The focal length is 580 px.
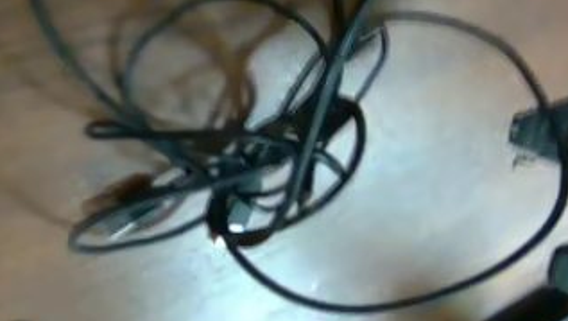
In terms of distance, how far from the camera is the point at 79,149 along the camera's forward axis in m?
0.23

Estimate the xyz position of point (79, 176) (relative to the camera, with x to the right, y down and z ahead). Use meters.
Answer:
(-0.087, 0.007, 0.237)

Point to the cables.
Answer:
(235, 133)

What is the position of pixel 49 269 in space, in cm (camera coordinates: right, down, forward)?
(-10.4, 4.9, 24.6)

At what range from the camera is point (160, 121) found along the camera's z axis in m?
0.25

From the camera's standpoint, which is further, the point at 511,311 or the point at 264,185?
the point at 511,311

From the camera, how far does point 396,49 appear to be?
0.33 m

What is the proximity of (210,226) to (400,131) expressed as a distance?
132mm

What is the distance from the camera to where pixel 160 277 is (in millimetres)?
286

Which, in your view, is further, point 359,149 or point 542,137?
point 359,149

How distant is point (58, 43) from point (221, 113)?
3.35 inches

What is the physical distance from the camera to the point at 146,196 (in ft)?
0.85

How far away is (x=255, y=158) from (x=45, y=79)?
4.17 inches

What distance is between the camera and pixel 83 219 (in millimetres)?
247

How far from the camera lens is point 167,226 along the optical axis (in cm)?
27.7

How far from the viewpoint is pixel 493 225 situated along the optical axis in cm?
46.2

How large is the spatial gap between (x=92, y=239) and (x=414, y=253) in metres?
0.24

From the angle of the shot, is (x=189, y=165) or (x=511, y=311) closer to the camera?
(x=189, y=165)
